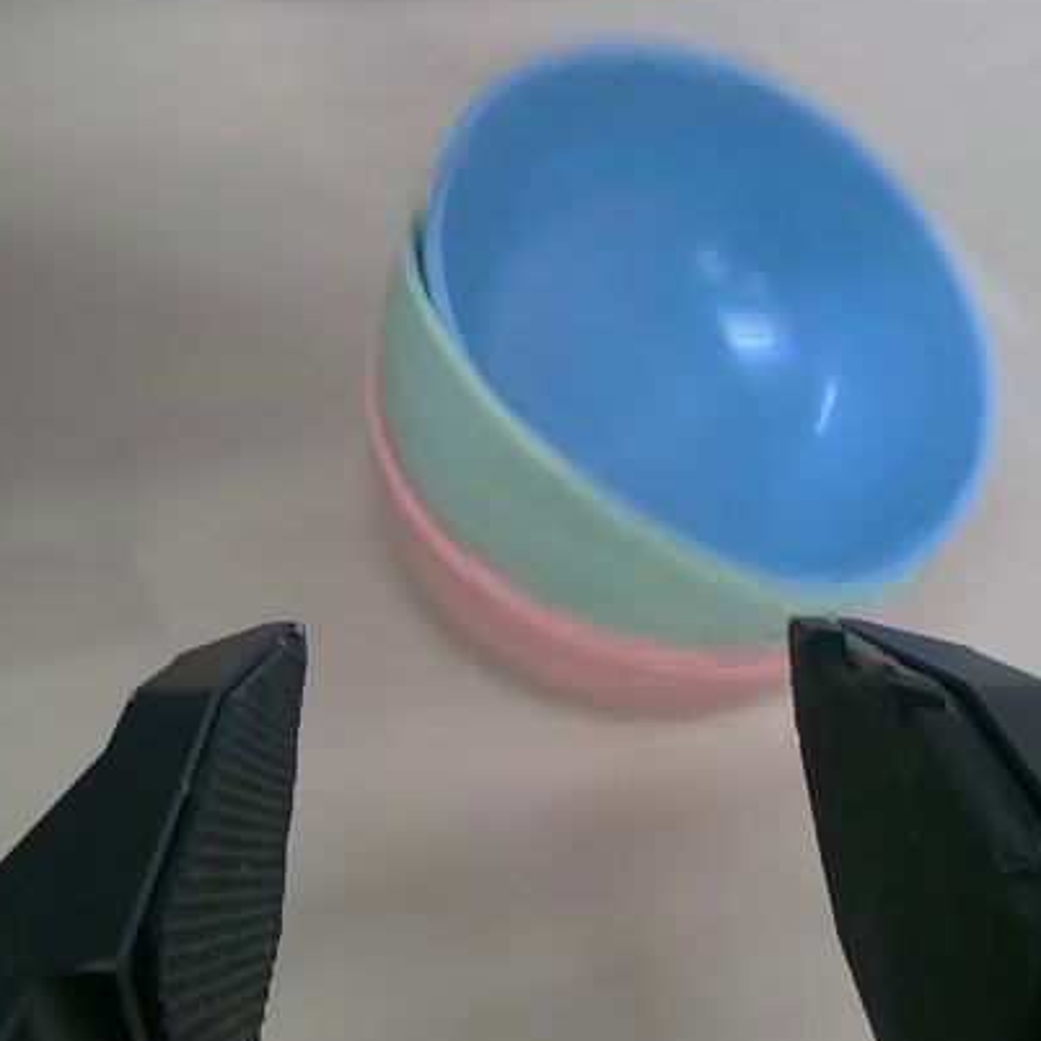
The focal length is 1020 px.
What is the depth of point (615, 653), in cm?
21.0
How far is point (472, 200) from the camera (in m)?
0.231
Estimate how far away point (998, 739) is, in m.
0.069
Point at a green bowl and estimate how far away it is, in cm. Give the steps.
Position in the image: (495, 482)
Endpoints: (384, 339), (767, 644)
Size in the image = sqrt((767 - 384)^2 + (644 - 339)^2) = 490 px
Real size: about 10.0 cm
Depth = focal length * real size / size in the image = 1020 * 10.0 / 490 = 20.8 cm
